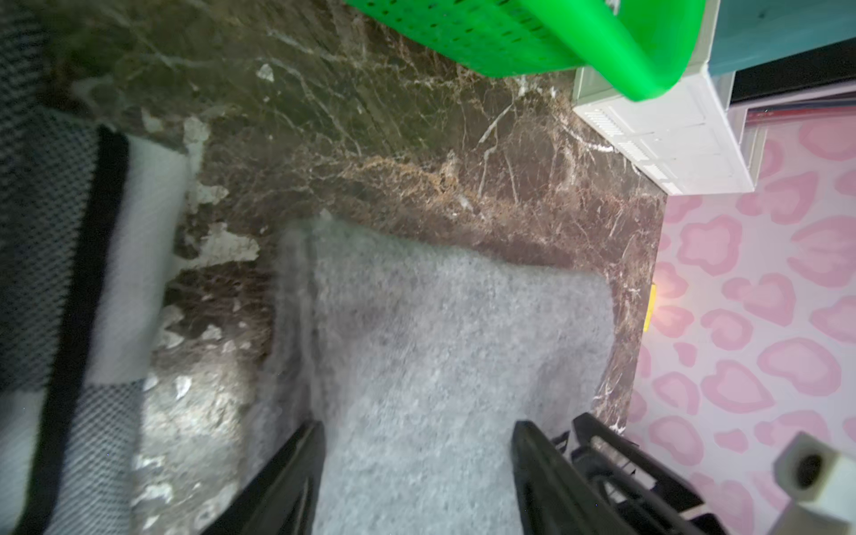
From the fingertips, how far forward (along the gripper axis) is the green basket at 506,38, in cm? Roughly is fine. 10 cm.
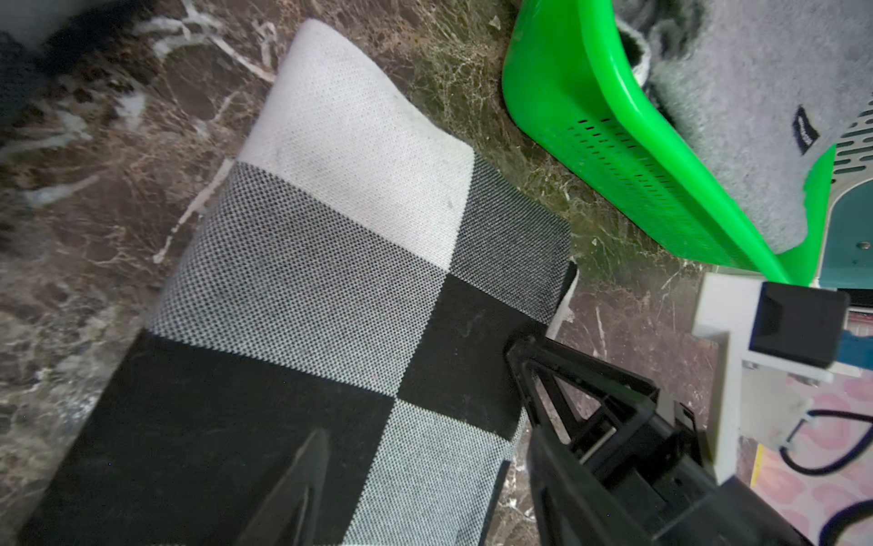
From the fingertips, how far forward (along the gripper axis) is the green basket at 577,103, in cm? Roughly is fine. 14 cm.
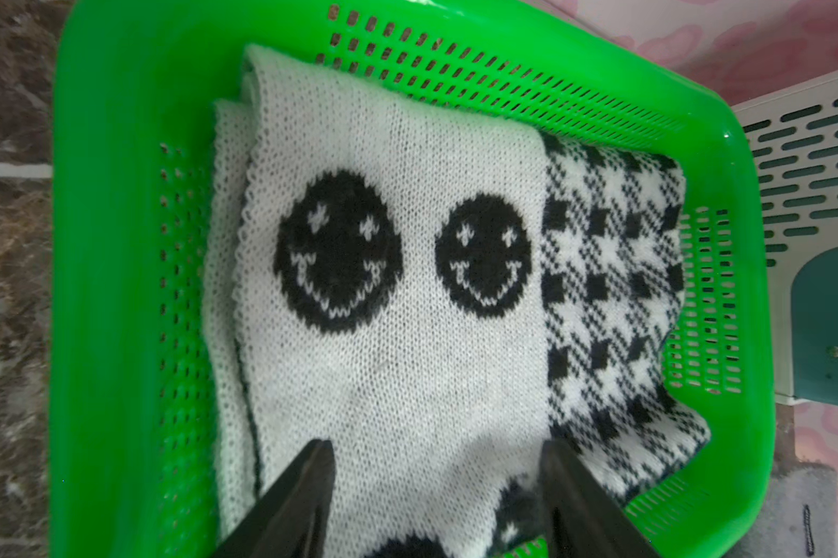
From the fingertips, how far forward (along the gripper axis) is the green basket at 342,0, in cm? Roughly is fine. 9 cm.
